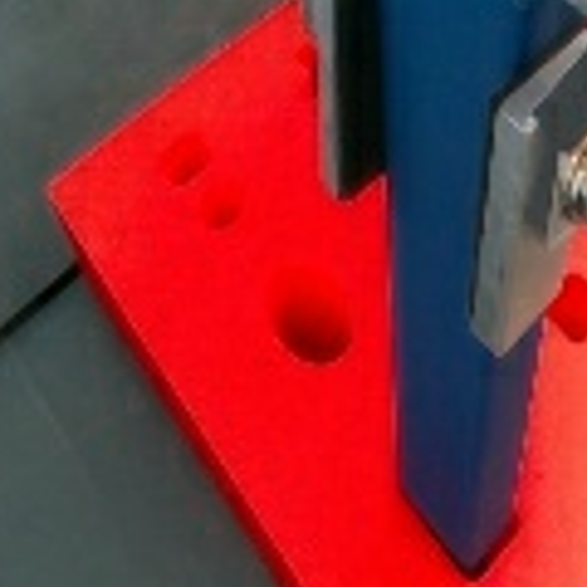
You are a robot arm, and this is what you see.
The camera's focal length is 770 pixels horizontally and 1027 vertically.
**Question:** Guess how far the point at (95, 569) is from the lens. (Unit: mm)
**Answer:** 295

**Question:** Given the point at (266, 486) and the point at (80, 398), return the one farther from the camera.
**Answer:** point at (80, 398)

**Question:** Which is closer: the point at (183, 95), the point at (408, 418)?
**Answer:** point at (408, 418)

**Question:** Which of the point at (256, 17) and the point at (569, 325) is the camera farther from?
**Answer:** point at (256, 17)

**Question:** Straight-line distance, the point at (256, 17) to the point at (408, 418), in mm?
**Answer:** 227

